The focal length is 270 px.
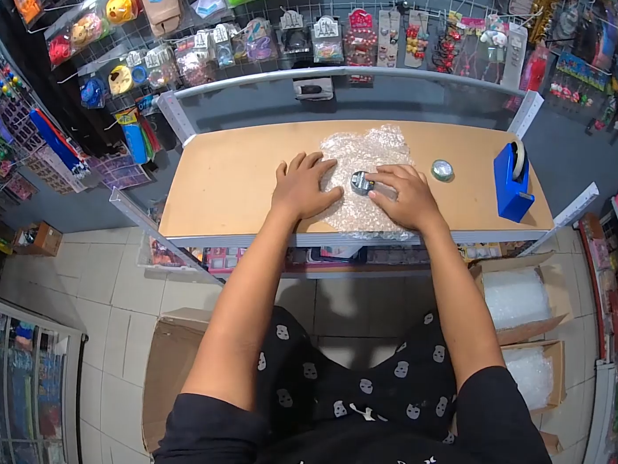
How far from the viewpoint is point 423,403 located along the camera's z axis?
0.463 metres

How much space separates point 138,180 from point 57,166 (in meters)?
0.471

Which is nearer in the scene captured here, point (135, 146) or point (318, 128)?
point (318, 128)

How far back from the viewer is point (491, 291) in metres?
0.614

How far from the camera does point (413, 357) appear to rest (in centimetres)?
56.9

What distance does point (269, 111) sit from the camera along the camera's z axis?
0.772m

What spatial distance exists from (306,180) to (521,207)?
0.432 meters

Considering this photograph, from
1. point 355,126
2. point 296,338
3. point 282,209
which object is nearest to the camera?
point 282,209

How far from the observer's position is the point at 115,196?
388mm

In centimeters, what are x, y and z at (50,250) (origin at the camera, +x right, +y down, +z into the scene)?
(-205.3, 11.4, 141.1)

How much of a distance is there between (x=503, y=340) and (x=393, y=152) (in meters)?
0.536

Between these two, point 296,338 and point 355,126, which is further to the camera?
point 296,338

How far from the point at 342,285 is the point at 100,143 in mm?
1170

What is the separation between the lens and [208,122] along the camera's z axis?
0.829 metres

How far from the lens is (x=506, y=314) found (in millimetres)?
567

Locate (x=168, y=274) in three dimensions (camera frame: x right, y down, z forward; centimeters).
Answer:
(-72.6, 21.3, 125.8)

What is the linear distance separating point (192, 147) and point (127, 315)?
3.792 ft

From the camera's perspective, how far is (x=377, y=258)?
26.26 inches

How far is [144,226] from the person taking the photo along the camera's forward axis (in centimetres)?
45.9

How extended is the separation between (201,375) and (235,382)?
0.041 m

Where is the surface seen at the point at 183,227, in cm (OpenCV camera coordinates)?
(-25.2, -1.1, 50.8)

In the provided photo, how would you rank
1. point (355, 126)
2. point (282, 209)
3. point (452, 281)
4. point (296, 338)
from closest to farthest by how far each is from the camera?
point (452, 281) < point (282, 209) < point (355, 126) < point (296, 338)
